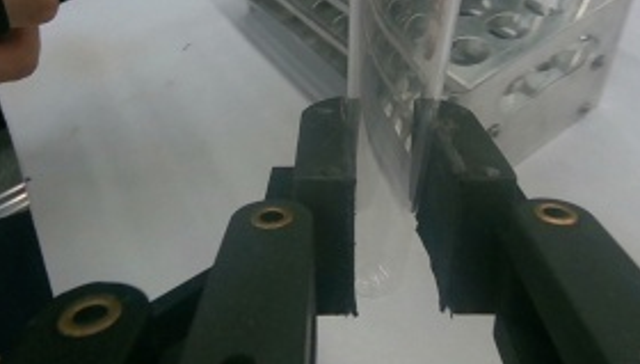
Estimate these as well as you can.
Along the camera's viewing axis, pixel (549, 69) is 0.210 metres out.
Along the camera's viewing axis, pixel (138, 124) is 0.322 metres out.
Along the camera's viewing axis, pixel (62, 204) is 0.291 metres out.
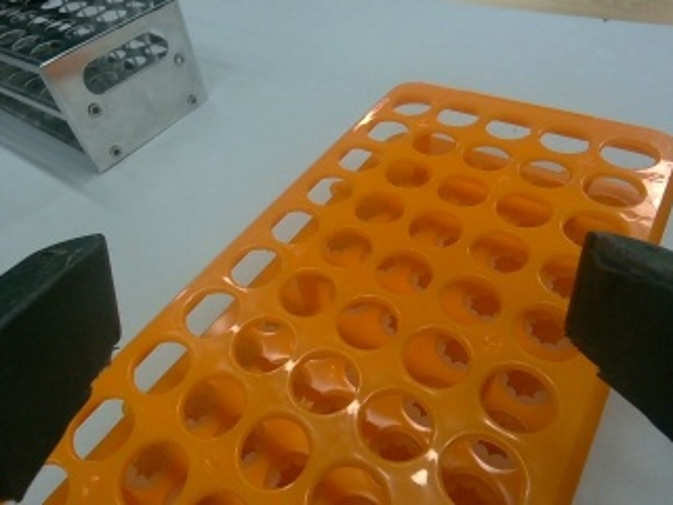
Along the camera's viewing axis, the orange rack @ (432, 316) is 0.137 metres out.
Along the camera's viewing axis, pixel (537, 64) is 0.321 metres out.
Along the camera's viewing axis, pixel (190, 203) is 0.261 metres out.
